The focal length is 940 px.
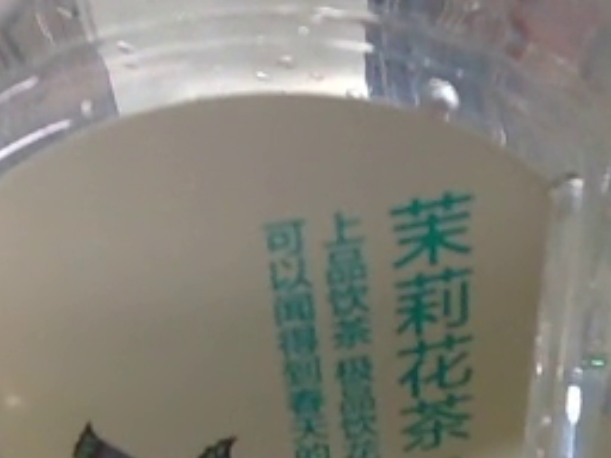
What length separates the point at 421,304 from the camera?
0.194ft

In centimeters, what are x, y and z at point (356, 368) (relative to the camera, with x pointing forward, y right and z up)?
(6.1, 0.3, -0.9)

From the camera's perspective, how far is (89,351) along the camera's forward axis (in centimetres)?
5.7

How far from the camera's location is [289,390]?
0.200 feet

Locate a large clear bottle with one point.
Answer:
[251,270]

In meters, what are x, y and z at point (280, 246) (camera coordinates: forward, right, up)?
(0.055, -0.001, -0.001)

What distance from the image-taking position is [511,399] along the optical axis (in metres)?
0.065

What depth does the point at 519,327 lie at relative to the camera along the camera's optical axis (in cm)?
6.2

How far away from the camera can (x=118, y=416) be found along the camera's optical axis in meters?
0.059

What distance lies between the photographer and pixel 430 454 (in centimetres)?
6.6

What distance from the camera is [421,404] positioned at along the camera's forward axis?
0.208 ft
